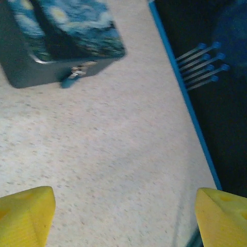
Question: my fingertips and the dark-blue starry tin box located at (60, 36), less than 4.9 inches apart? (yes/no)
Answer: no

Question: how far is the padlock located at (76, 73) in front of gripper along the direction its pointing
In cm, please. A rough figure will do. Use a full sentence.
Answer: Only counting the approach direction, the padlock located at (76, 73) is forward of the fingertip plane by 22 centimeters.

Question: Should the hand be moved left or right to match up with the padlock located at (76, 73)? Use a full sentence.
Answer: The padlock located at (76, 73) is positioned to the gripper's left.

